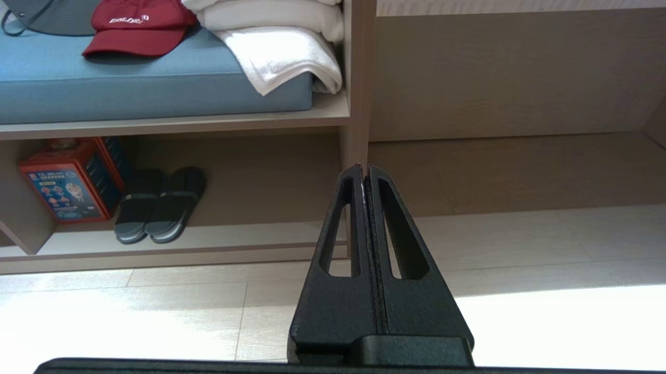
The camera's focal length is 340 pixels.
- How far is the divider panel at pixel (357, 130) from where the picture was taken? A rough figure will do. Not visible? Then just say "not visible".
- Approximately 64 cm.
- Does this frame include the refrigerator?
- No.
